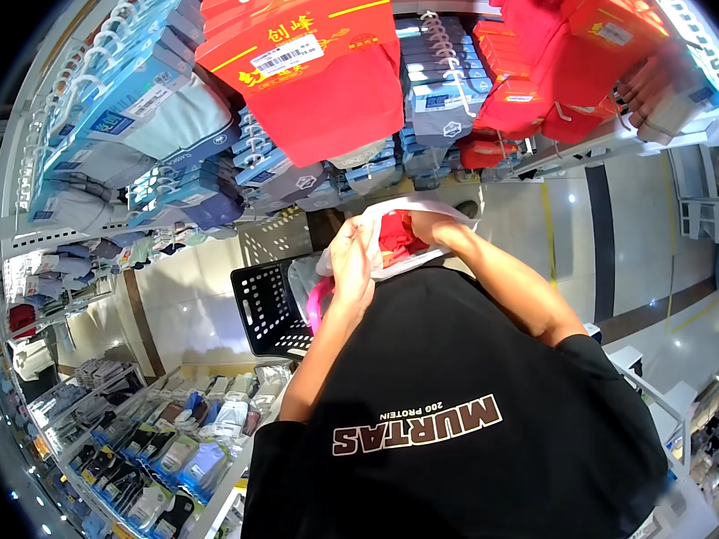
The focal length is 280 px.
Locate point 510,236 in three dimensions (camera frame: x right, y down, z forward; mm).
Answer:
(839, -198, 1375)

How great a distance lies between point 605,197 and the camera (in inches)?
50.35

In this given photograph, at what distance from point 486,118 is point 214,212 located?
1.944 ft

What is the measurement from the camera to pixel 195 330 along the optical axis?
195.9 cm

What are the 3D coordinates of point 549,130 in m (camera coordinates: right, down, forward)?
(0.414, -0.324, 0.452)

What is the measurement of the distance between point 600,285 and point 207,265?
283.0 cm

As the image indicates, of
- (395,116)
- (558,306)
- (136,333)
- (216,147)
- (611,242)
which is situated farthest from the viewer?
(136,333)

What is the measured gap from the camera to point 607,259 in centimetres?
135.5

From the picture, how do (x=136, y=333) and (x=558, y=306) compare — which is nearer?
(x=558, y=306)

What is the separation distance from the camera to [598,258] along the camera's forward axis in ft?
4.516

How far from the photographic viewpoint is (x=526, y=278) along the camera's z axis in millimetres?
344

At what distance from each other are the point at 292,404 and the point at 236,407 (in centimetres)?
88.2

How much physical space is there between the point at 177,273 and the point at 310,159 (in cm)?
210.5

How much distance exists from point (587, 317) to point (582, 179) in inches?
38.47

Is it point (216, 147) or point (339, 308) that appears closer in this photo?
point (216, 147)

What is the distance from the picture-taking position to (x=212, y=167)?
16.73 inches

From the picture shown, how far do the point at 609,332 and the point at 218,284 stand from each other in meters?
2.886

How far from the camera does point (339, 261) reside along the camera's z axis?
37.5 cm

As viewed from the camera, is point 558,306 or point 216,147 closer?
point 216,147

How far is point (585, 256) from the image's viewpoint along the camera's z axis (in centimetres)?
139.8

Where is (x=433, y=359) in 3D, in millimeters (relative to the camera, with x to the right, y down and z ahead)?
(79, 96, 277)

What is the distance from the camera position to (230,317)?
1793 millimetres

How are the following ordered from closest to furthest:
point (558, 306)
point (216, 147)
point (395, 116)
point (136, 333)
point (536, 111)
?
point (395, 116) < point (216, 147) < point (558, 306) < point (536, 111) < point (136, 333)
